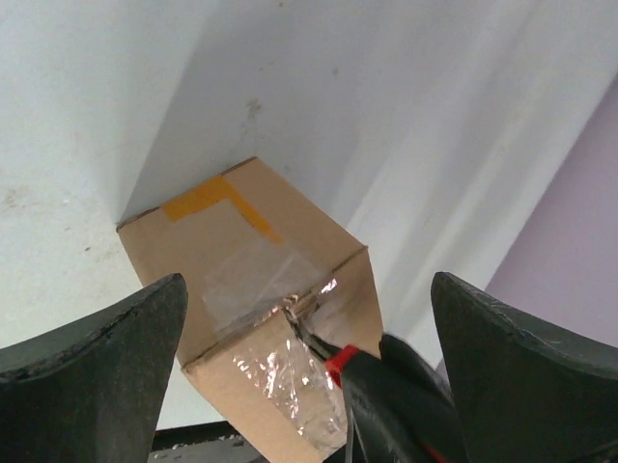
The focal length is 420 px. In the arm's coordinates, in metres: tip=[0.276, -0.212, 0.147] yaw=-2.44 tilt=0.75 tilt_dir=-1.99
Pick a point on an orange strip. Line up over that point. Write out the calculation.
Orange strip: at (213, 190)
Going straight down, the gripper lands at: (152, 160)
Offset right in the picture: about 0.026 m
Offset up in the picture: about -0.021 m
Picture right, in the arm's axes = (cos(yaw), sin(yaw)) = (cos(-2.44), sin(-2.44)) = (-0.764, -0.645)
Picture up, in the arm's axes = (-sin(yaw), cos(yaw)) = (0.645, -0.764)
Move = offset right * picture right + offset up * picture up = 0.026 * (-0.764, -0.645) + (-0.021) * (0.645, -0.764) = (-0.033, -0.001) m
Target = tip + move = (0.276, -0.212) + (-0.033, -0.001) = (0.243, -0.213) m
Length of the move = sqrt((-0.033)^2 + (-0.001)^2) = 0.033 m
Already lined up (within 0.02 m)? 0.033 >= 0.02, so no
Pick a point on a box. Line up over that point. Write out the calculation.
Box: at (270, 262)
Going straight down, the gripper lands at: (152, 160)
Offset right in the picture: about 0.013 m
Offset up in the picture: about -0.024 m
Picture right, in the arm's axes = (cos(yaw), sin(yaw)) = (cos(-2.44), sin(-2.44)) = (-0.764, -0.645)
Picture up, in the arm's axes = (-sin(yaw), cos(yaw)) = (0.645, -0.764)
Move = offset right * picture right + offset up * picture up = 0.013 * (-0.764, -0.645) + (-0.024) * (0.645, -0.764) = (-0.025, 0.010) m
Target = tip + move = (0.276, -0.212) + (-0.025, 0.010) = (0.251, -0.202) m
Length of the move = sqrt((-0.025)^2 + 0.010^2) = 0.027 m
Already lined up (within 0.02 m)? 0.027 >= 0.02, so no
